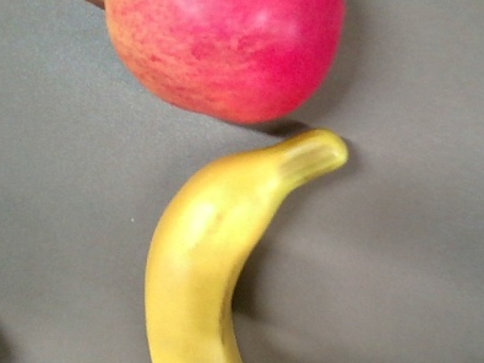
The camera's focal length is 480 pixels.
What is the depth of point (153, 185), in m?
0.214
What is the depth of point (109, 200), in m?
0.218
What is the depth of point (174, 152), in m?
0.210
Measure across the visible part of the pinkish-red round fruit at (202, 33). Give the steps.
True size ≈ 7.3 cm
Endpoints: (108, 33), (341, 33)
Size in the image = 341 − 108 = 233 px
